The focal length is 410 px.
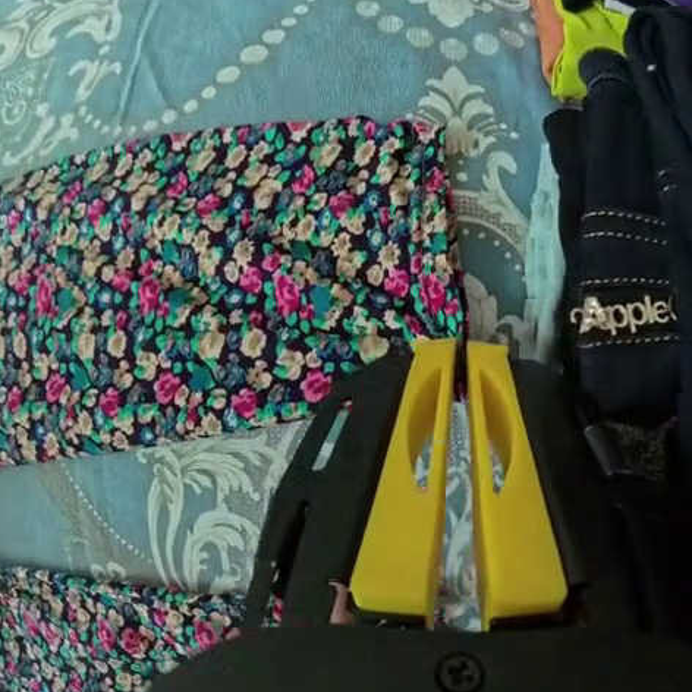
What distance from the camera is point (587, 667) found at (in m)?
0.037

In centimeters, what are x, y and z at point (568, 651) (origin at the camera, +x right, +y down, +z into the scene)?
(2.6, 4.1, 3.9)

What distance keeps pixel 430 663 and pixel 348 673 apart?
1.1cm

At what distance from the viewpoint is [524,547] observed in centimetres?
6.1

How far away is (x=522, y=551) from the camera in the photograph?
60 millimetres

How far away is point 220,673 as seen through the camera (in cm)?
4.6

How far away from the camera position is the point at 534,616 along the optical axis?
5.2 centimetres

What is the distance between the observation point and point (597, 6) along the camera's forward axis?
21.6cm

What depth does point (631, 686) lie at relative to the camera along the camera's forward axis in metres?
0.033

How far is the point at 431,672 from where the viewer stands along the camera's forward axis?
4.2 centimetres

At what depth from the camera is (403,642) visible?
0.046 meters

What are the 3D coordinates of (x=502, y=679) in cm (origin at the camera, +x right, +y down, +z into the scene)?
(1.7, 4.3, 3.9)

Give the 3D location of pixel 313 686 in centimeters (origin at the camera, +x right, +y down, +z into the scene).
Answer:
(-0.7, 4.4, 4.4)
